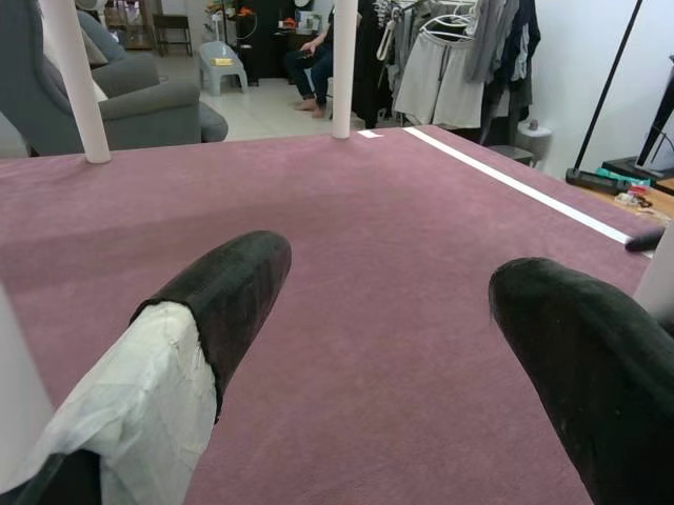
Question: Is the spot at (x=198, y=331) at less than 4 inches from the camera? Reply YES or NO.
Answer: YES.

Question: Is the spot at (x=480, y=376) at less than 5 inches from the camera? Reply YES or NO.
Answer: NO.

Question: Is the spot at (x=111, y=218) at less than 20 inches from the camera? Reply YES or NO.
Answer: YES.

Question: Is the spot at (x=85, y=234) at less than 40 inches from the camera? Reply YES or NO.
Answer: YES.

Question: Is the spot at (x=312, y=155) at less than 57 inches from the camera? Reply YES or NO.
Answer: YES.

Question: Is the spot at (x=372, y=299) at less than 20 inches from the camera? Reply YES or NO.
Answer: YES.

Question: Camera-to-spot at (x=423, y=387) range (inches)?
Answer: 10

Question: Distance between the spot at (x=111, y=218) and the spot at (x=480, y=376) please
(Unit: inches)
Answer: 15

